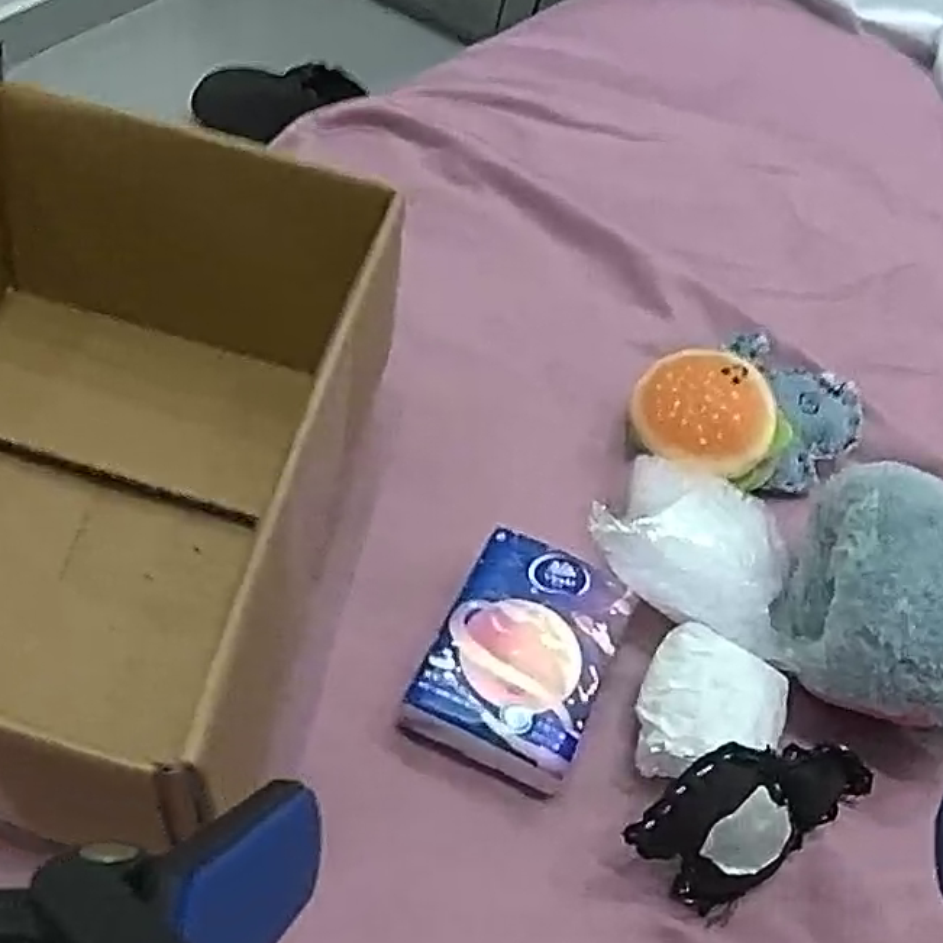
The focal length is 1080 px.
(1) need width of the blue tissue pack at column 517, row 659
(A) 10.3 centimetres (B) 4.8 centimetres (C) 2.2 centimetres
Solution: (B) 4.8 centimetres
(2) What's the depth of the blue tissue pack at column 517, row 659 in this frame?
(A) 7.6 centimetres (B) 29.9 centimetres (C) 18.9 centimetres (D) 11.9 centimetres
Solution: (B) 29.9 centimetres
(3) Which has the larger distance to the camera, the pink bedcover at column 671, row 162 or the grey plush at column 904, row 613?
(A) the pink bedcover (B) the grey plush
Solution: (A) the pink bedcover
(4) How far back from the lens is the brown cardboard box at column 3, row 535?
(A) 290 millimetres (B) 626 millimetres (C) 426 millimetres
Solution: (A) 290 millimetres
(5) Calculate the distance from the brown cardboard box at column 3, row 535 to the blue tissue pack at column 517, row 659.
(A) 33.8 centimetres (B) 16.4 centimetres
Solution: (B) 16.4 centimetres
